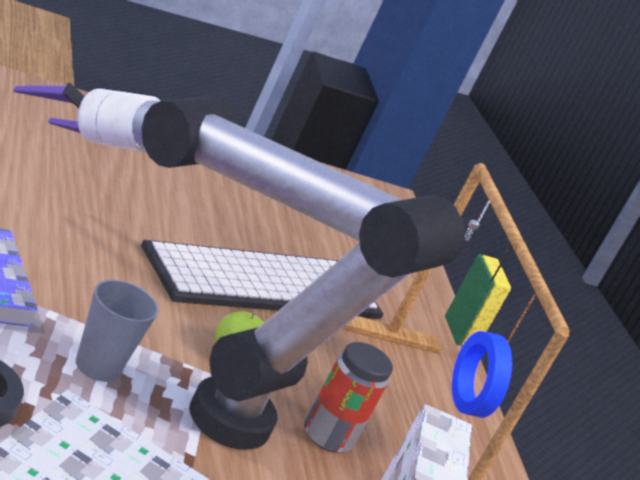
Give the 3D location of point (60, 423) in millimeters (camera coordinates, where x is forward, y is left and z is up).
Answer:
(1891, 304, -215)

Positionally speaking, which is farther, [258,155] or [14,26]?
[14,26]

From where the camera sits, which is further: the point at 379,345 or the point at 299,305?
the point at 379,345

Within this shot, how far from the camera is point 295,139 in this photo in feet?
12.272

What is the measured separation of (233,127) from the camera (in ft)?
6.430

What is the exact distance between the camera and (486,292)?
2.139 m

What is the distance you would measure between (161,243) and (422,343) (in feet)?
1.358

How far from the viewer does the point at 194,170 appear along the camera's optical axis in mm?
2571

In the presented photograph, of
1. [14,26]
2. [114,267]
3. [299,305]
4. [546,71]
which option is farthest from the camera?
[546,71]

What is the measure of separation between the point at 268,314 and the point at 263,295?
0.092ft

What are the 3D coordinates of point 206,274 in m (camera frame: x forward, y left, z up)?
(2.281, 0.160, -0.049)

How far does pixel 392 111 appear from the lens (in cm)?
367.3

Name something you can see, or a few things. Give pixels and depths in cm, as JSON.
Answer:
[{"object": "keyboard", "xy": [235, 276], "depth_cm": 231.0}, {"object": "sponge", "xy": [477, 299], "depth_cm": 215.6}]

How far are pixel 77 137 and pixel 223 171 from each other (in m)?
0.609

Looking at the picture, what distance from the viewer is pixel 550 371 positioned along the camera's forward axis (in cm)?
447.8

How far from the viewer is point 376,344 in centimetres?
235.0

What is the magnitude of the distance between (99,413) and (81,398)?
0.100 ft

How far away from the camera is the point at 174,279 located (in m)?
2.234
